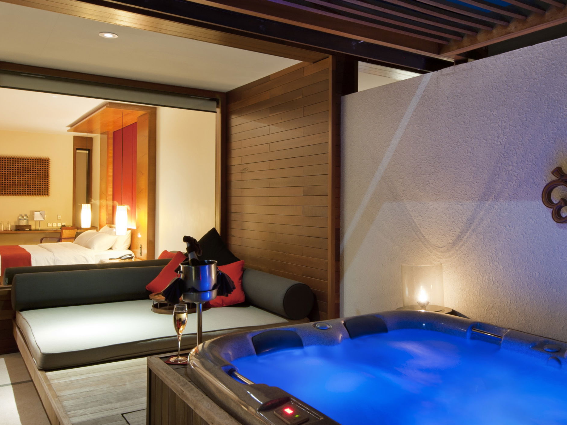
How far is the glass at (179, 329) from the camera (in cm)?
220.8
